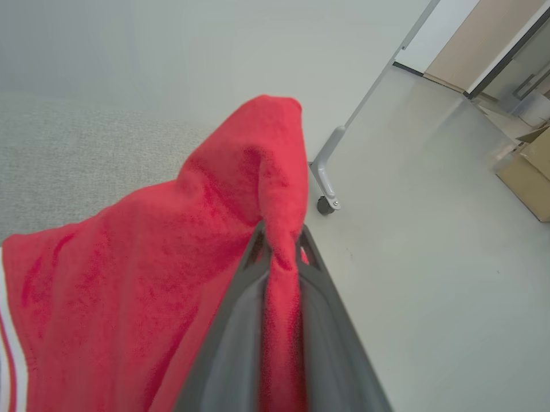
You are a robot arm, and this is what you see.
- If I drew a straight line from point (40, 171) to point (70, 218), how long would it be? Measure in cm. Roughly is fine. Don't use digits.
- six centimetres
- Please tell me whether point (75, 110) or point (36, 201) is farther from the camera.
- point (75, 110)
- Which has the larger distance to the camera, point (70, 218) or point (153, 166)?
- point (153, 166)
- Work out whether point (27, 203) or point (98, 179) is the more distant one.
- point (98, 179)
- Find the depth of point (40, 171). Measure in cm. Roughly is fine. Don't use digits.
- twenty-five centimetres
